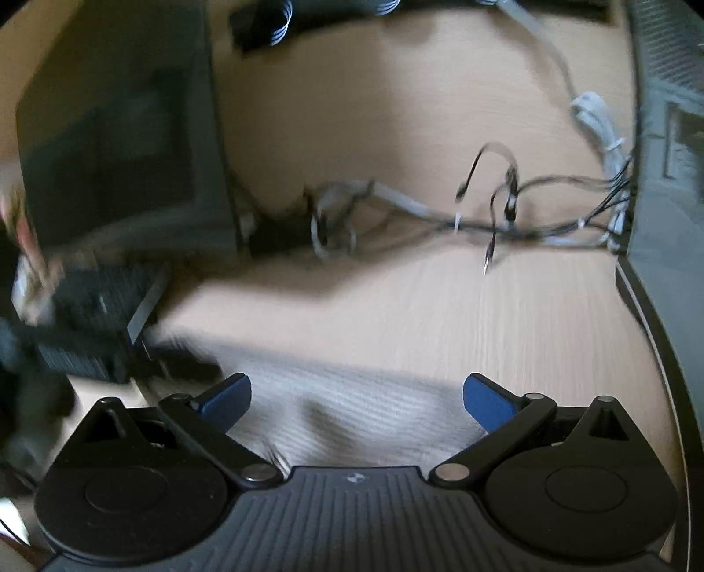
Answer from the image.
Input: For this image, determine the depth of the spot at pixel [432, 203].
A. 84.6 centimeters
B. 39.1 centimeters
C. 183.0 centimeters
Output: B
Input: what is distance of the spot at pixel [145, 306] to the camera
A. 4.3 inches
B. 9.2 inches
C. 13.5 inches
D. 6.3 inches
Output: C
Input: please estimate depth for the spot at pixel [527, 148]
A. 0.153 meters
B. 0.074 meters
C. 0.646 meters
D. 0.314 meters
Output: D
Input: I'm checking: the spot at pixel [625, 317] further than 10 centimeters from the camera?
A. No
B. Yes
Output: B
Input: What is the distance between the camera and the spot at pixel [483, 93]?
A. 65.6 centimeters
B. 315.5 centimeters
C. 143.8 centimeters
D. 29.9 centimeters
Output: D
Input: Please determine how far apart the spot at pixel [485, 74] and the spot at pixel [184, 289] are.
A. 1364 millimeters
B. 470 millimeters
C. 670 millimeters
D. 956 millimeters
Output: B
